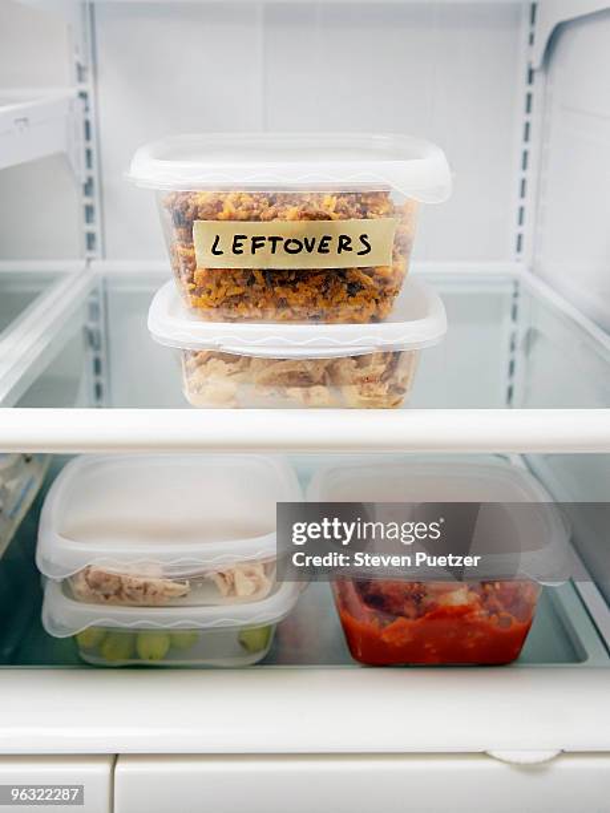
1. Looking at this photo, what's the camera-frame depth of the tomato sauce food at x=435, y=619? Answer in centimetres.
85.5
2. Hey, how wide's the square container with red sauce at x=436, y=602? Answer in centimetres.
13.3
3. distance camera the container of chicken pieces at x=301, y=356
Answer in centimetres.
80.1
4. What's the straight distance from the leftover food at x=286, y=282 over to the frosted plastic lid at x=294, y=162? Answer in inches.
2.7
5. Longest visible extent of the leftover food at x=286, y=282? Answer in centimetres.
12.6
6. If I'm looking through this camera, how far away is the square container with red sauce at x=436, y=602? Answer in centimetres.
85.2
